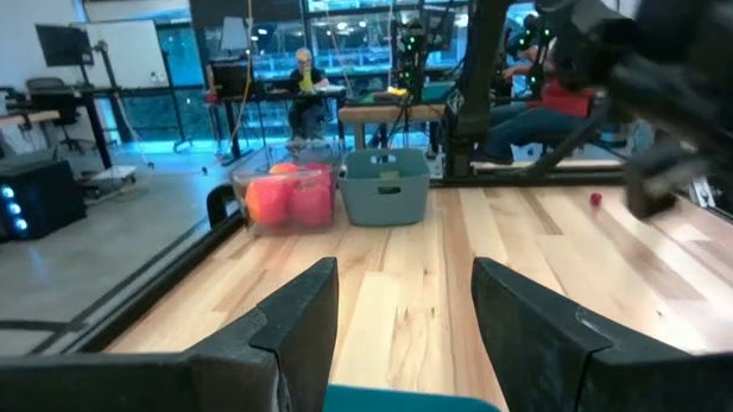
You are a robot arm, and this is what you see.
<question>How far away does point column 688, row 99 sit from the point where this was shot?</question>
<answer>approx. 10in</answer>
<question>In three-dimensional space, how far apart are point column 87, row 213 and point column 246, row 75?</question>
<answer>approx. 75in</answer>
<question>Estimate how far from the lens point column 246, row 75 is.</question>
<answer>approx. 152in</answer>
<question>I'd like the distance from the camera to point column 322, row 399.</question>
<answer>approx. 3in</answer>
<question>How far into the scene is point column 285, row 221, counting from the camera?</question>
<answer>approx. 23in</answer>
<question>How far into the scene is point column 98, row 175, counting from the camera?</question>
<answer>approx. 148in</answer>
<question>What's the distance to point column 87, row 213 from the camera position?</question>
<answer>approx. 132in</answer>
